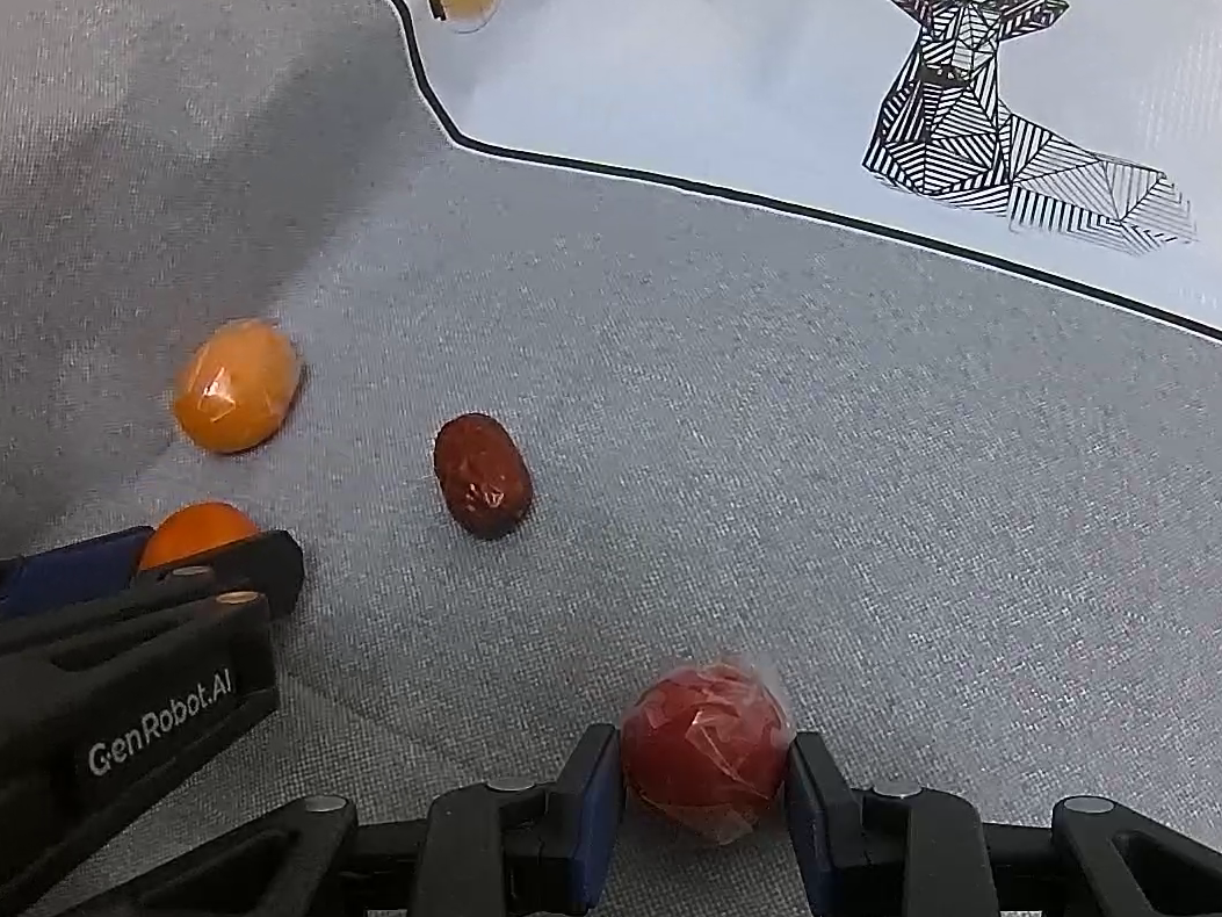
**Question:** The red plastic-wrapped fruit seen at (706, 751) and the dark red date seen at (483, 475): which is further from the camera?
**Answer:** the dark red date

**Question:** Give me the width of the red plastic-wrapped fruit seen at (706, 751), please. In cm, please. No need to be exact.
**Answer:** 3 cm

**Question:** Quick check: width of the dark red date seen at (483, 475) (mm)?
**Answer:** 22 mm

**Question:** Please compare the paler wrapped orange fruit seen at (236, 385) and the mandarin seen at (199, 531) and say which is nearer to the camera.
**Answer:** the mandarin

